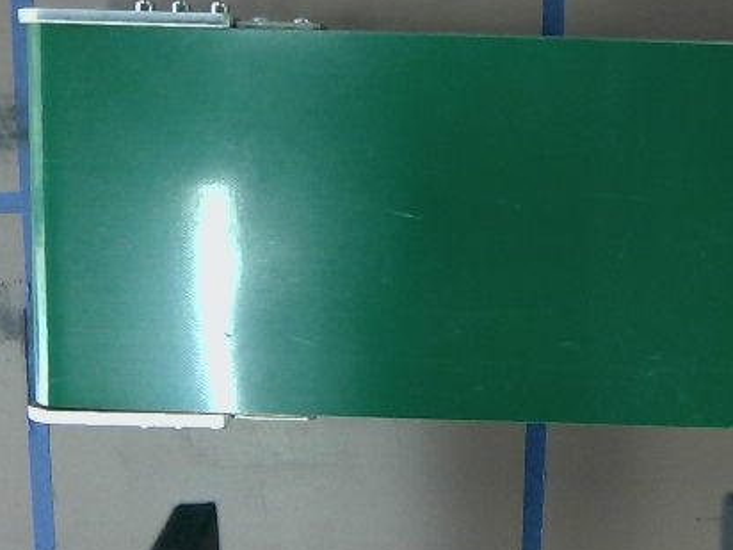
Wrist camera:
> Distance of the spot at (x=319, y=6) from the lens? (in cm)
36.9cm
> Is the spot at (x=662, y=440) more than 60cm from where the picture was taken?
no
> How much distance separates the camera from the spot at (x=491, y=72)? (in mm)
307mm
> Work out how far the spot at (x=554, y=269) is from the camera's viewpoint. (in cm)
32.0cm
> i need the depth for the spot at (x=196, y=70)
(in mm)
312mm
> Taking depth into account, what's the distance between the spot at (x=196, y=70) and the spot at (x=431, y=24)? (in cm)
11.5cm
